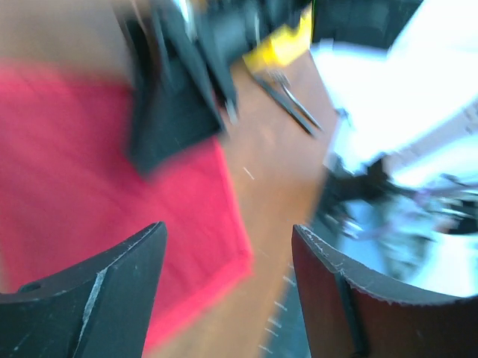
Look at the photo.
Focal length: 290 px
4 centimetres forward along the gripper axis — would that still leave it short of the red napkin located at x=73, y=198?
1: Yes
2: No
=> 1
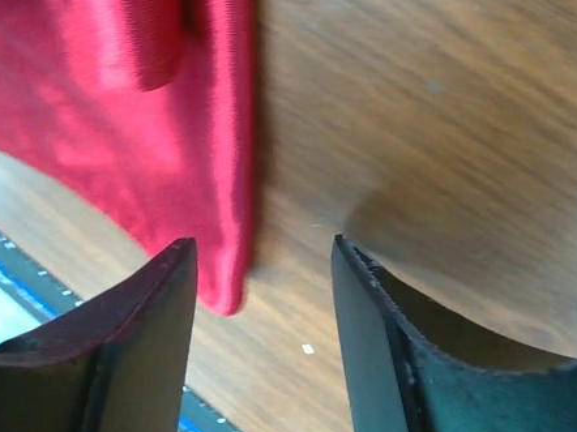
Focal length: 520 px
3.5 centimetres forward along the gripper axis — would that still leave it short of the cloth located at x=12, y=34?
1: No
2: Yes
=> 2
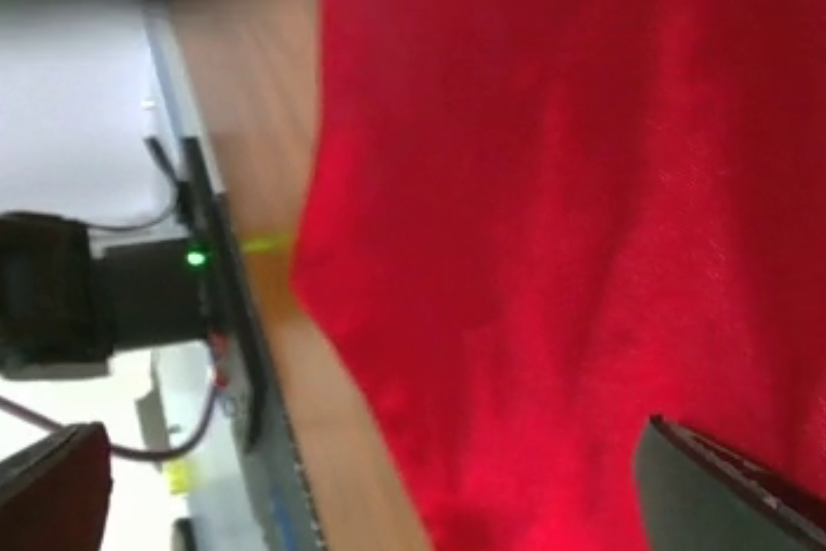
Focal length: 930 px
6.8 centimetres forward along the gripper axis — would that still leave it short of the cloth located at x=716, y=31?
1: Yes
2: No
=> 2
